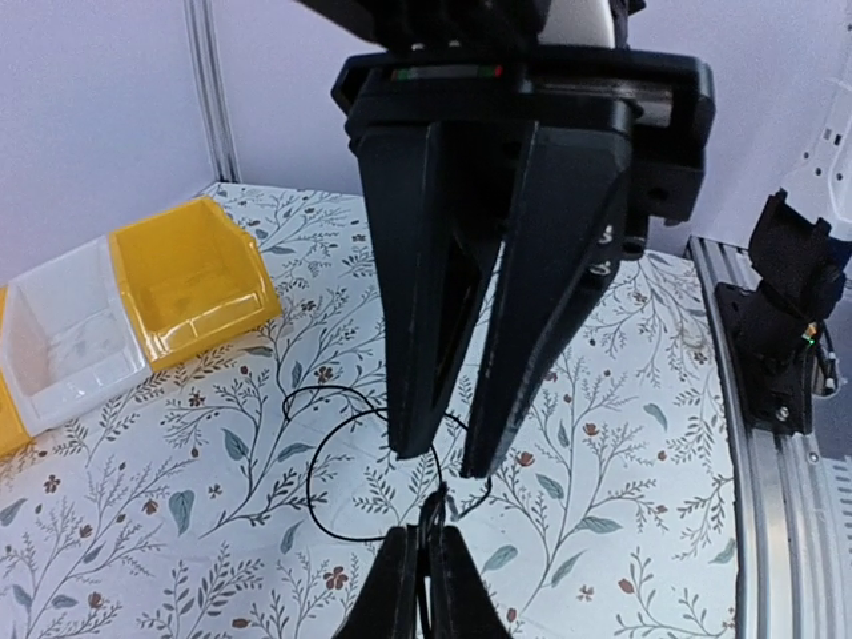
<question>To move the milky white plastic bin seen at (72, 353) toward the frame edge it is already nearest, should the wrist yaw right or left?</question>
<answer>Right</answer>
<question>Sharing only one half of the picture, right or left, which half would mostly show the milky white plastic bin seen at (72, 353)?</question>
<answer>Left</answer>
